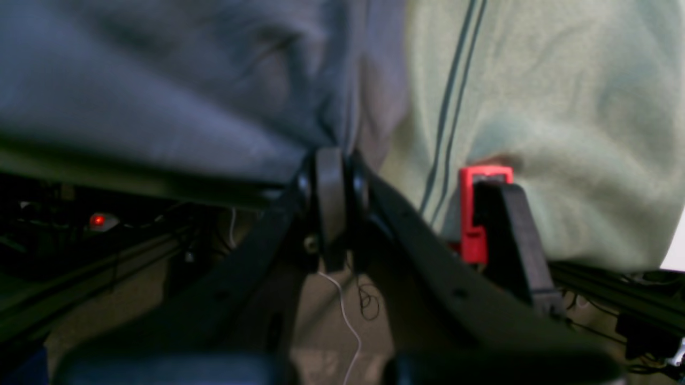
Input: Which is further off, the red clamp located at column 467, row 207 or the t-shirt located at column 161, row 96?
Output: red clamp
Input: What's the distance from my viewpoint to the pale green table cloth located at column 562, row 133 (cm)? Round it.
Output: 17
Input: Which has the larger depth value, point column 18, row 25 or point column 635, row 100?
Output: point column 635, row 100
Input: Report the depth value at point column 234, row 48. Answer in cm. Round it.
Output: 14
Input: Point column 504, row 61 is how far from the camera (cm)? Round it.
Output: 17
